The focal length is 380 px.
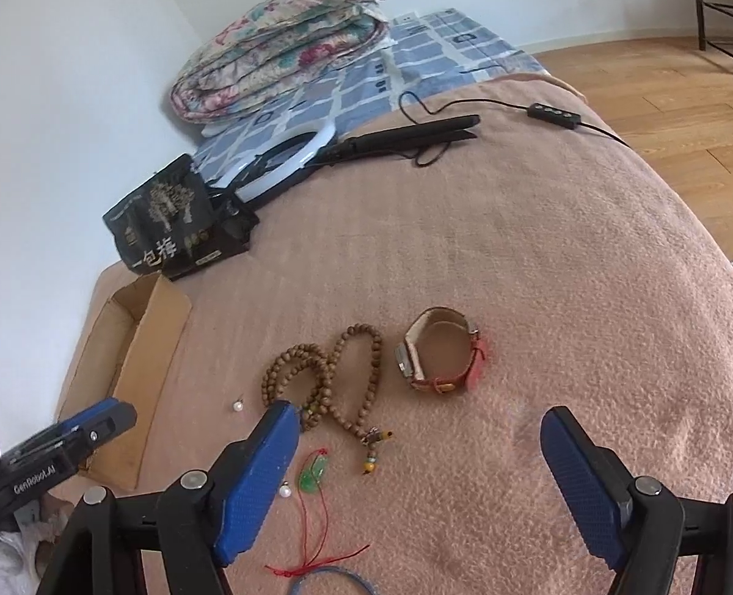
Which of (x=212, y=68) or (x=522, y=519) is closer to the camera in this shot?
(x=522, y=519)

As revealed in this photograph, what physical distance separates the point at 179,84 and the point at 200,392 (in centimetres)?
108.0

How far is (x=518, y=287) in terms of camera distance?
260mm

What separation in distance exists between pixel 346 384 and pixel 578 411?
0.166 meters

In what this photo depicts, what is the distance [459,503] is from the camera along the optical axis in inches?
7.50

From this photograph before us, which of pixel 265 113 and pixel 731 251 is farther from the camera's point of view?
pixel 265 113

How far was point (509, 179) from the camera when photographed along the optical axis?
13.29 inches

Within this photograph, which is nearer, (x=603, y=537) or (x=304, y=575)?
(x=603, y=537)

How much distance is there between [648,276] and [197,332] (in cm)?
45.3

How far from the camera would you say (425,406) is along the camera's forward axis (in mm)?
239

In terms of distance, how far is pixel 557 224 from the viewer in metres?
0.276

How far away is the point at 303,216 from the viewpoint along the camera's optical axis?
462 millimetres

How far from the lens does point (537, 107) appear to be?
1.253 feet

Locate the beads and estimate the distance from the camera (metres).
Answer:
(325,368), 0.278 metres

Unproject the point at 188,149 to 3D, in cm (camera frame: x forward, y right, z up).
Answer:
(114.2, -63.7, 51.1)

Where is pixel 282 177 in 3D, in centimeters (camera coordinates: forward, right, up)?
(51.2, -12.3, 17.1)

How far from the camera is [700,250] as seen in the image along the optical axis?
204 millimetres

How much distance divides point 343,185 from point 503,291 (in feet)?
0.915
